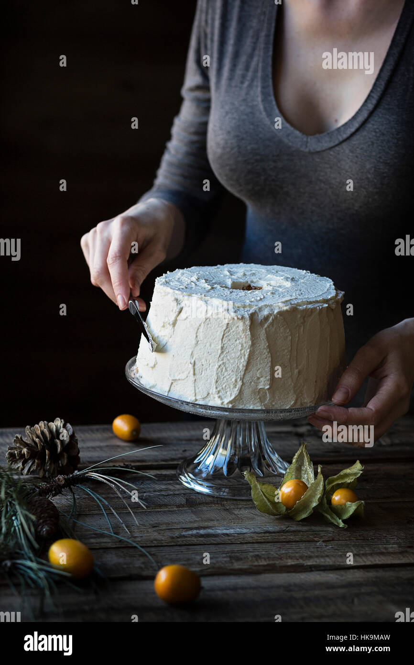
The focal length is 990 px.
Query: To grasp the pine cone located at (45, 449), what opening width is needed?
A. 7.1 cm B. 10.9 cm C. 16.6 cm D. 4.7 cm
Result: A. 7.1 cm
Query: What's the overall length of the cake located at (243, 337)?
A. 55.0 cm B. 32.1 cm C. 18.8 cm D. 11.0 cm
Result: C. 18.8 cm
